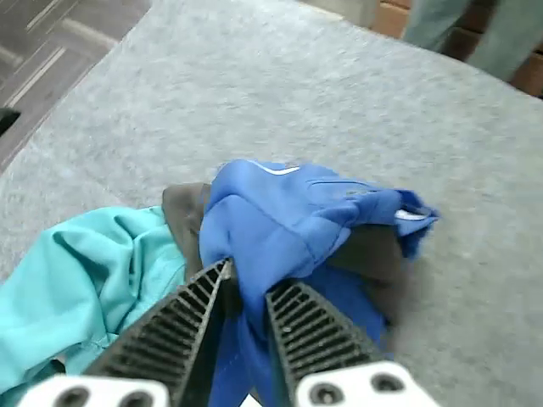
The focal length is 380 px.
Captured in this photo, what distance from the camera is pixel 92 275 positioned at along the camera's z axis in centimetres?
30.9

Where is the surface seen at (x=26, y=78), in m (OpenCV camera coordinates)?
(-0.850, -0.437, 1.393)

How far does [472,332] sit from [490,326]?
1.6 centimetres

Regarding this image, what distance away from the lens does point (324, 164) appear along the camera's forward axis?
373mm

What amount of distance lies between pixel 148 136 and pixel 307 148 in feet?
0.540

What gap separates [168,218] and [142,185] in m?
0.085

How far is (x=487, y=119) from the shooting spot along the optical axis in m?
0.378

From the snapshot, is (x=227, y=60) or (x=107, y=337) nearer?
(x=107, y=337)

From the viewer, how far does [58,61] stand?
55.44 inches

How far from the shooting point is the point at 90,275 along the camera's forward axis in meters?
0.309

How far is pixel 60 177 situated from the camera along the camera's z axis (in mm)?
390

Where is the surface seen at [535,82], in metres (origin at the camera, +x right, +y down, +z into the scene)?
(0.689, -0.296, 0.972)

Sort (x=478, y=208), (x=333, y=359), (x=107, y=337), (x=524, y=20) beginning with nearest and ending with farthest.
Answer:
(x=333, y=359) < (x=107, y=337) < (x=478, y=208) < (x=524, y=20)

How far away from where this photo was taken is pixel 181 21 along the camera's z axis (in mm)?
452

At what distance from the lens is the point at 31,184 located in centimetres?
38.9

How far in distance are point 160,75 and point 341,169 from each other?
22.3cm

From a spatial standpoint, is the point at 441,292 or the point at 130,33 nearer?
the point at 441,292

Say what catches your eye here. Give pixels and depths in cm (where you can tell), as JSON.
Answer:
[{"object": "blue shirt", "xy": [297, 213]}, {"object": "teal shirt", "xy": [86, 281], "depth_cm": 30.1}]
